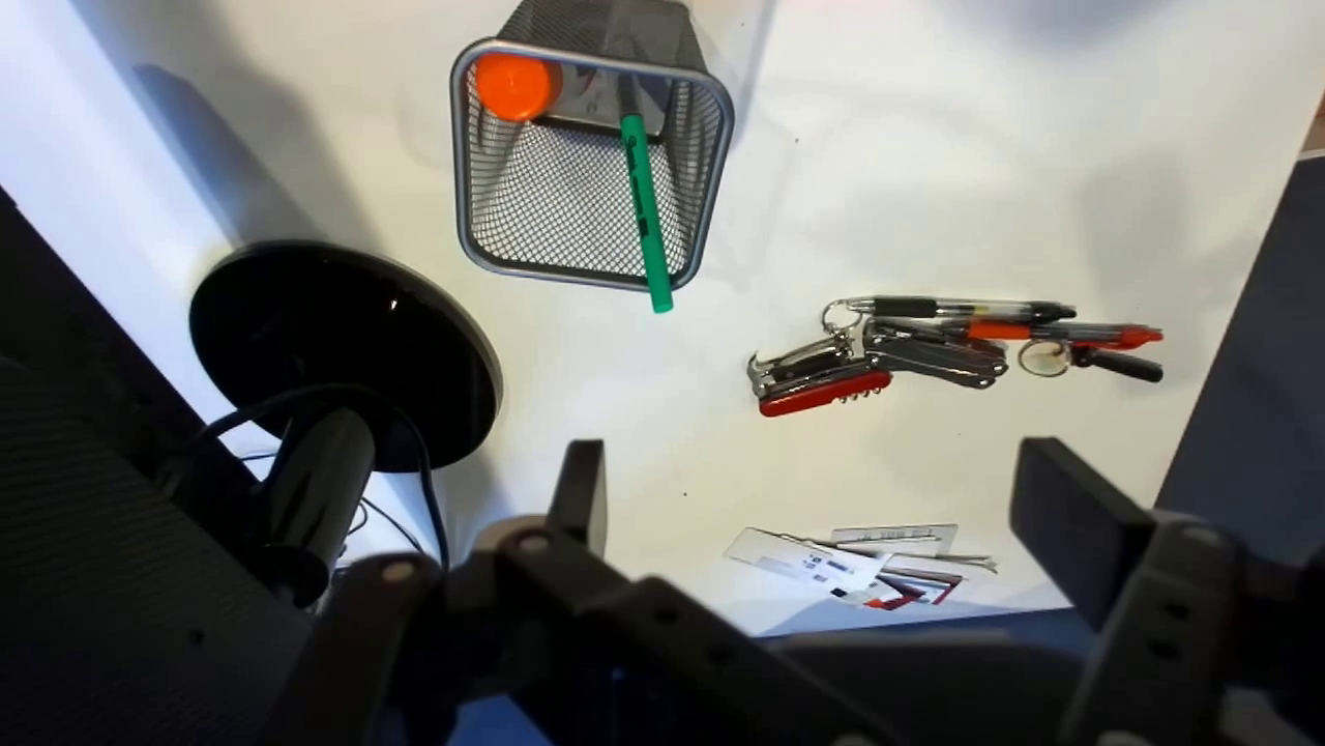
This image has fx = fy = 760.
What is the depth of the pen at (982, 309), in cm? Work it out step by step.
Physical span ≈ 13.9 cm
Edges: (846, 305), (1075, 313)
Span in pixels = √((1075 - 846)² + (313 - 305)²) = 229 px
Depth = focal length · physical span / span in pixels = 760 · 13.9 / 229 = 46.1 cm
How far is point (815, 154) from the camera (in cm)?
39.4
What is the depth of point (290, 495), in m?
0.41
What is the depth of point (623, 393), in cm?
53.0
